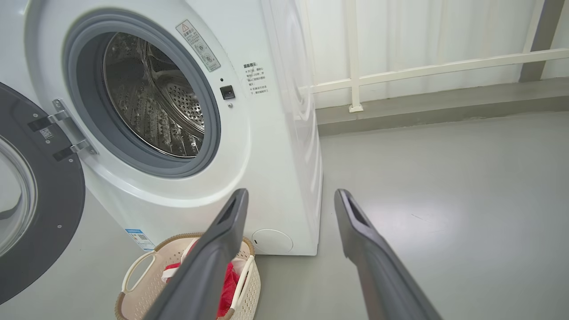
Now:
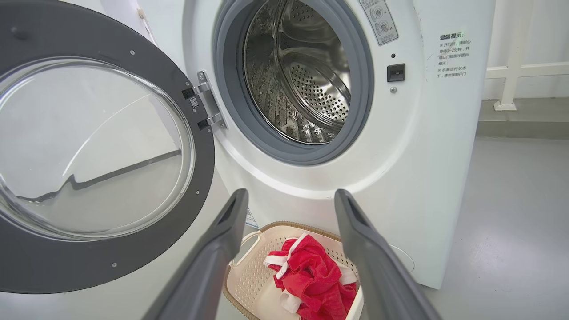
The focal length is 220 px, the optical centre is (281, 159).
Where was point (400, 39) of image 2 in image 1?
[222, 67]
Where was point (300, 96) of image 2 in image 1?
[184, 114]
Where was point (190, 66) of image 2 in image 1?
[42, 95]
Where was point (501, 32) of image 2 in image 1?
[343, 52]
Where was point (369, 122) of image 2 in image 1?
[222, 132]
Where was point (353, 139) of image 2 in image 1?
[214, 147]
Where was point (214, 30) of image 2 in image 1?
[64, 59]
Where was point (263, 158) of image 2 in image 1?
[143, 178]
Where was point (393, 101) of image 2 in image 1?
[233, 114]
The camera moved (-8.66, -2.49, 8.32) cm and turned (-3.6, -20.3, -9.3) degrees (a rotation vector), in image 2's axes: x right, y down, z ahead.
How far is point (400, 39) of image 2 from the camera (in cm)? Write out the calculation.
Same point in image 1: (222, 67)
Lens distortion: small
With the camera's turn undone = (222, 67) rotated by (3.6, 20.3, 9.3) degrees = (317, 50)
Shift in x = 317 − 400 = -83 px
Pixels from centre = 317 − 281 = 36 px
Depth = (focal length × move right − pixels from centre × move ahead) ÷ shift = (220 × (-8.66) − 36 × 8.32) ÷ (-83) = (-1905.2 − 299.52) ÷ (-83) = -2204.72 ÷ (-83) = 26.6 cm
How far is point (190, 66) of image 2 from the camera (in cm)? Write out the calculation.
Same point in image 1: (42, 95)
Lens distortion: too large to triangulate
Estimated depth ≈ 47.9 cm
